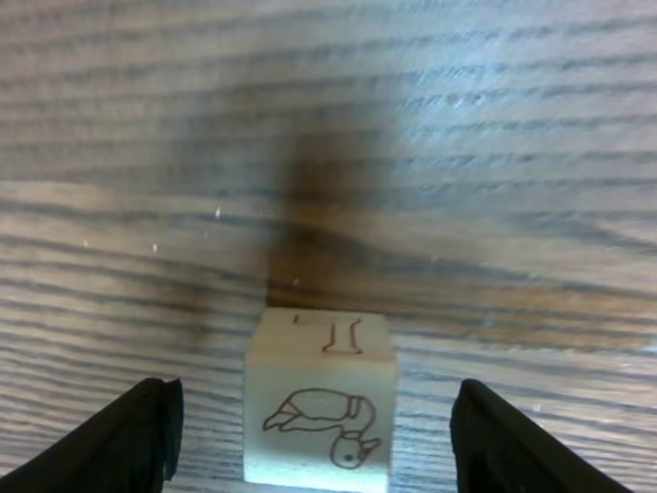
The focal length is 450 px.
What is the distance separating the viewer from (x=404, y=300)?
0.114 meters

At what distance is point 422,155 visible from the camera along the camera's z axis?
107 millimetres

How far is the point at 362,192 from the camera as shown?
109mm

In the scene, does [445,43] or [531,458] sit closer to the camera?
[531,458]

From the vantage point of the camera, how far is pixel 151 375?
12.0 centimetres

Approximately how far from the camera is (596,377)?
0.116m

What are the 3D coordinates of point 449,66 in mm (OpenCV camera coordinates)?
(27, -41, 103)

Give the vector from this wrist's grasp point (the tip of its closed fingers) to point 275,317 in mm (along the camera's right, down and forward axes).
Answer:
(-6, -17, 14)

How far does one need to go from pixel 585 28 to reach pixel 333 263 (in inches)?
3.04

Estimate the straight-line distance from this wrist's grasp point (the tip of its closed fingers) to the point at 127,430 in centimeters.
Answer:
3.5

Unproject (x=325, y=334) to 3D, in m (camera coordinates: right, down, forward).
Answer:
(-0.001, 0.020, 0.100)

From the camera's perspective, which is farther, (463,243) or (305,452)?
(463,243)

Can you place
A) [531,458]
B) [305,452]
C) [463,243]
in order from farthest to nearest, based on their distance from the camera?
[463,243]
[305,452]
[531,458]

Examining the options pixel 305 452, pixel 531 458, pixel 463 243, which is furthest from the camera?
pixel 463 243

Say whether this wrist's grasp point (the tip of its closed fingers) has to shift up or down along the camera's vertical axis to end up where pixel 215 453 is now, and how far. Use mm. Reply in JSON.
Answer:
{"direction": "down", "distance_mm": 25}

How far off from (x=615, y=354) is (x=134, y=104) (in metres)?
0.135

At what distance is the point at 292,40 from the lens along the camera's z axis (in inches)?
4.04

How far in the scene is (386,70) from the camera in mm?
103

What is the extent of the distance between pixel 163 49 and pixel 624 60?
105 mm

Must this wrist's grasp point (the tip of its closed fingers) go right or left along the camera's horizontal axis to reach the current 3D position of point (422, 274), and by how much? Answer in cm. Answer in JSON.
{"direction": "right", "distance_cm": 3.0}

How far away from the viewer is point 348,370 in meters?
0.087

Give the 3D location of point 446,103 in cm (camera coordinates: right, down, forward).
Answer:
(2.7, -3.3, 10.5)

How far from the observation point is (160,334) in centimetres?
11.7

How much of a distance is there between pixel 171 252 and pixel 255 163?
0.104ft

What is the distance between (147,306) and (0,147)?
56 millimetres

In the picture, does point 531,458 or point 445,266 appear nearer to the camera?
point 531,458

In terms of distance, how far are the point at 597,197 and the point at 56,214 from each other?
13.4 cm
